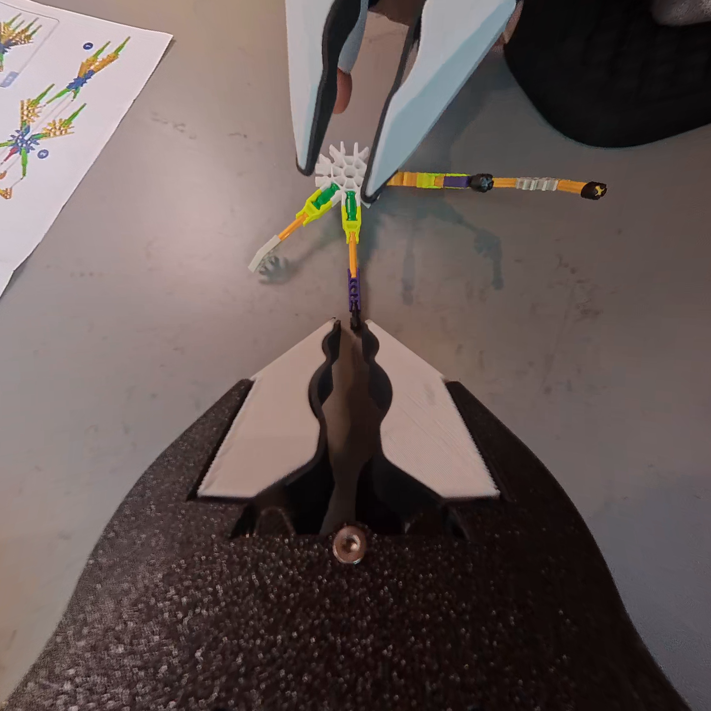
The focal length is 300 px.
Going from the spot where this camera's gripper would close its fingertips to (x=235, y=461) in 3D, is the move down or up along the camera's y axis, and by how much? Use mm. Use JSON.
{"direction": "down", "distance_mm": 40}

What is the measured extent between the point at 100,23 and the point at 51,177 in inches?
5.11

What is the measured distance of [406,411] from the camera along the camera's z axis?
0.281 ft

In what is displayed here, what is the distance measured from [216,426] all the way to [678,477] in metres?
0.197

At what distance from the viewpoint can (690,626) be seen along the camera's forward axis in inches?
4.83

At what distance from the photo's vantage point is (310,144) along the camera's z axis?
10.8 centimetres

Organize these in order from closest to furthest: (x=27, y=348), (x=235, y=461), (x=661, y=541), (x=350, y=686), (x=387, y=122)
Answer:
1. (x=350, y=686)
2. (x=235, y=461)
3. (x=387, y=122)
4. (x=661, y=541)
5. (x=27, y=348)

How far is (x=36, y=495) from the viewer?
0.138 m

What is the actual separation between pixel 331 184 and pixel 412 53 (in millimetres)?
110

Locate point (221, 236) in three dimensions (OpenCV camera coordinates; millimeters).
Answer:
(-76, -67, 170)

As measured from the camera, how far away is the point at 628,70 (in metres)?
0.168

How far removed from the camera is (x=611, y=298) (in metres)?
0.157

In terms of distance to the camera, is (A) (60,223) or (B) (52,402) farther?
(A) (60,223)

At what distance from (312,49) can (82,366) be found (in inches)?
6.79

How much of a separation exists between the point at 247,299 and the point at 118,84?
0.182m

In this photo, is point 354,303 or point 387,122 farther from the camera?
point 354,303

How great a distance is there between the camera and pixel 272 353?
0.153 meters

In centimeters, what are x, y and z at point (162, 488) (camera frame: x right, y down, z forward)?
(-4.2, 2.9, 6.5)

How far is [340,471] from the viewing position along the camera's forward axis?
0.140 meters

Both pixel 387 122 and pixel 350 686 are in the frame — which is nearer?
pixel 350 686

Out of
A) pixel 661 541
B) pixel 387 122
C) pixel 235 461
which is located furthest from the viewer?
pixel 661 541

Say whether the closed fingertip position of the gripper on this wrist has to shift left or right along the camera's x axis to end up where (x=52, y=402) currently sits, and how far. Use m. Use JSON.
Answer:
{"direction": "left", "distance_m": 0.151}

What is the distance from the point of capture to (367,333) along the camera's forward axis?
0.422 ft

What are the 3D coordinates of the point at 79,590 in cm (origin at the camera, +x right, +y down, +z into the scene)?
(-11.2, 9.5, 12.1)

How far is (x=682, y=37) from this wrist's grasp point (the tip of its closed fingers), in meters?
0.252

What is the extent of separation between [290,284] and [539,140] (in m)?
0.174

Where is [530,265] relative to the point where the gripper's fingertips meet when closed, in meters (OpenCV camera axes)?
(0.095, -0.035, 0.010)
